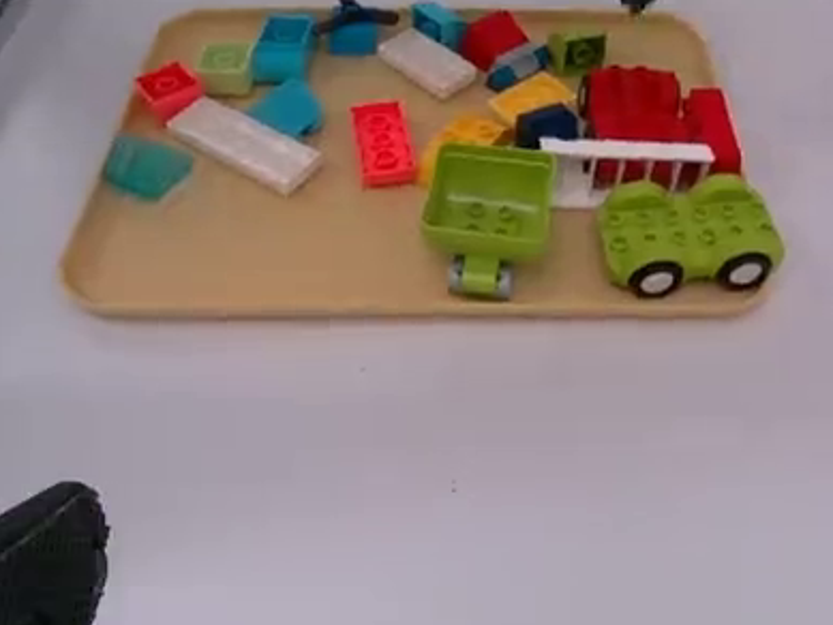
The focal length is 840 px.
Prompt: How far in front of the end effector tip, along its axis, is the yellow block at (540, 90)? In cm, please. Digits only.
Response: 43.9

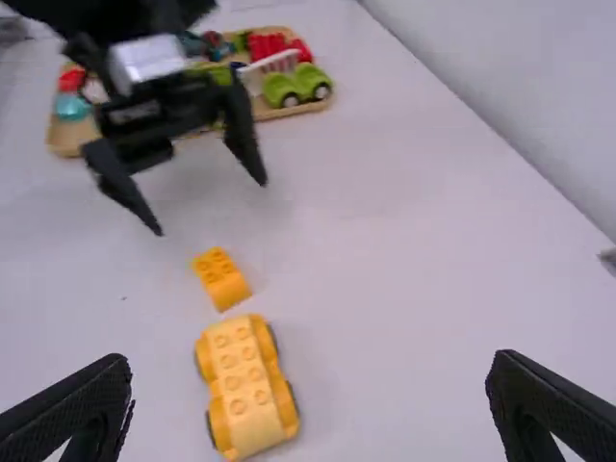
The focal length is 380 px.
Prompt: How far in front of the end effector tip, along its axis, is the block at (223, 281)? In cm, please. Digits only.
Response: 20.5

